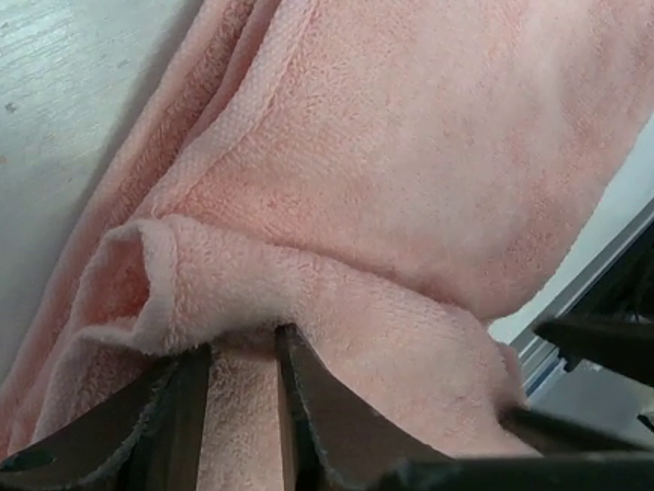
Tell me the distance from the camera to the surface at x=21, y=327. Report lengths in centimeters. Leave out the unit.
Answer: 12.4
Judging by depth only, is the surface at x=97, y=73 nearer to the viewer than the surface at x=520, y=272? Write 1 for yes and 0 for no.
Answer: 1
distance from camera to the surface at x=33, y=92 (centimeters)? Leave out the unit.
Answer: 10.3
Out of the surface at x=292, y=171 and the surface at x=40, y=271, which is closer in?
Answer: surface at x=40, y=271
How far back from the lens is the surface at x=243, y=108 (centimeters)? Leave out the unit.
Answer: 12.6
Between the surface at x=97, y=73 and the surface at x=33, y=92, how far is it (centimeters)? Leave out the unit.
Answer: 1.3
